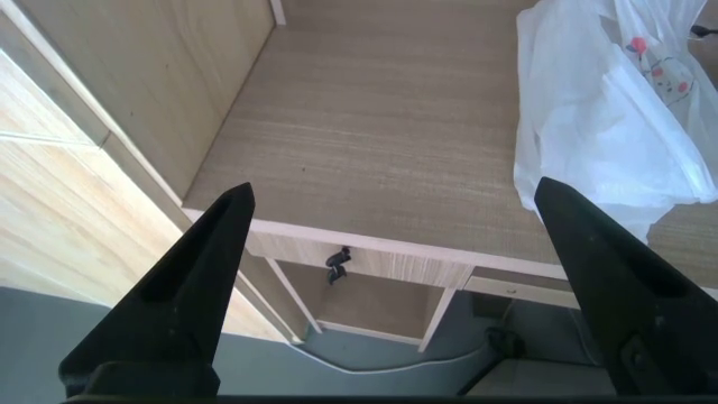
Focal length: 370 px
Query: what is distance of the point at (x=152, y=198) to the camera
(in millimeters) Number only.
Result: 361
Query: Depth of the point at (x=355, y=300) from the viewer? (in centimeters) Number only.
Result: 95.1
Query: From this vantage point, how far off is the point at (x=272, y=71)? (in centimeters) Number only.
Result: 50.3
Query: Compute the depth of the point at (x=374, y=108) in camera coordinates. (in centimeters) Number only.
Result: 46.0
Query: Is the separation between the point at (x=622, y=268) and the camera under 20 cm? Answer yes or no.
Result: yes
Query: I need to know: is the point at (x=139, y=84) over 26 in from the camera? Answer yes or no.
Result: no
